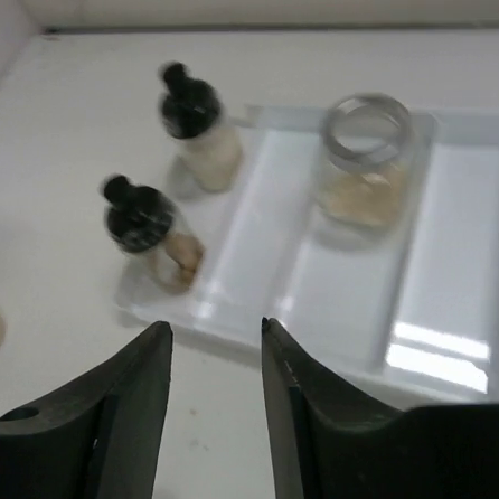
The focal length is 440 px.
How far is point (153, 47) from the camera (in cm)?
64.5
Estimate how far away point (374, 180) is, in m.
0.358
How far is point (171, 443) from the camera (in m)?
0.396
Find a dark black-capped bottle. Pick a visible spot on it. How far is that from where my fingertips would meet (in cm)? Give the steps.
Where the fingertips would meet: pixel (216, 329), depth ≈ 14.9 cm
Dark black-capped bottle: pixel (192, 114), depth ≈ 40.5 cm
Ahead = object depth − fingertip depth = 40.5 − 14.9 = 25.6 cm
Right of the fingertips ≈ -3.0 cm
Down from the fingertips ≈ -16.3 cm
Straight-line distance = √(ahead² + right² + down²) = √(25.6² + (-3.0)² + (-16.3)²) = 30.5 cm
